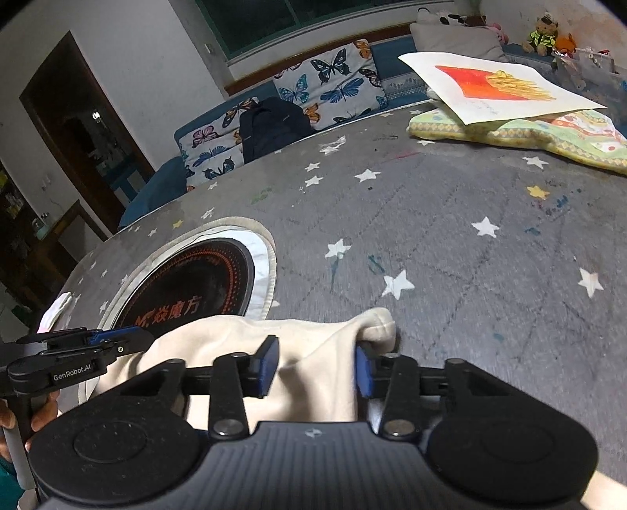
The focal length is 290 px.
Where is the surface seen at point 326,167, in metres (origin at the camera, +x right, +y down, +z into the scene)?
(0.016, -0.135, 0.361)

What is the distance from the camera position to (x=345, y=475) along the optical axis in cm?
4.3

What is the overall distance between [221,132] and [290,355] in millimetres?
1724

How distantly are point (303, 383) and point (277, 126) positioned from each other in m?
1.44

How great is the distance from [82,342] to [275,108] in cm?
144.7

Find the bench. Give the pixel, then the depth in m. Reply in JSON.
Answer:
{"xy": [451, 220], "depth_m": 0.214}

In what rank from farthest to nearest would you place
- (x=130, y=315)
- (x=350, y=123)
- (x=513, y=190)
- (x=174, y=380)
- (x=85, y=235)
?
(x=85, y=235)
(x=350, y=123)
(x=130, y=315)
(x=513, y=190)
(x=174, y=380)

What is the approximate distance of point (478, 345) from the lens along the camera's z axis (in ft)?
0.46

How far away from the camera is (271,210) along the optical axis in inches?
13.26

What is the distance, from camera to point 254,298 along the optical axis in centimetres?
24.8

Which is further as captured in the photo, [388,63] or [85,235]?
[85,235]

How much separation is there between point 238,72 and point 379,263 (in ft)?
7.97

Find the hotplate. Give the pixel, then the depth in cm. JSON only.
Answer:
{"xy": [188, 290], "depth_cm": 30.0}

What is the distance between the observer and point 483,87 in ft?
0.93

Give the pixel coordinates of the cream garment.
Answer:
[314, 353]

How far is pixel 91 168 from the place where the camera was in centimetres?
205.3

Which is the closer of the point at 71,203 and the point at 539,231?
the point at 539,231

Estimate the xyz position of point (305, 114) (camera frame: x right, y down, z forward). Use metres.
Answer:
(-0.043, -0.809, 1.354)

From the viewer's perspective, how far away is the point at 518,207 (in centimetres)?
19.2

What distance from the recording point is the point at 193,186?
151.9 cm
